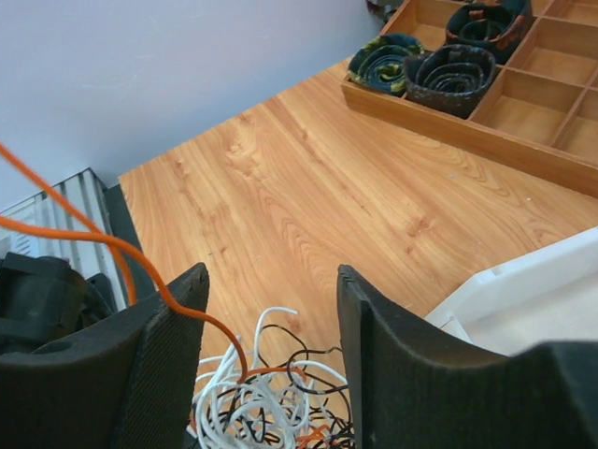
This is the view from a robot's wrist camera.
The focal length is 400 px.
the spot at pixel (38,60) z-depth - 48.0 cm
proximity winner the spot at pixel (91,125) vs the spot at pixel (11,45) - the spot at pixel (11,45)
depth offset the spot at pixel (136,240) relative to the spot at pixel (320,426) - 17.9 cm
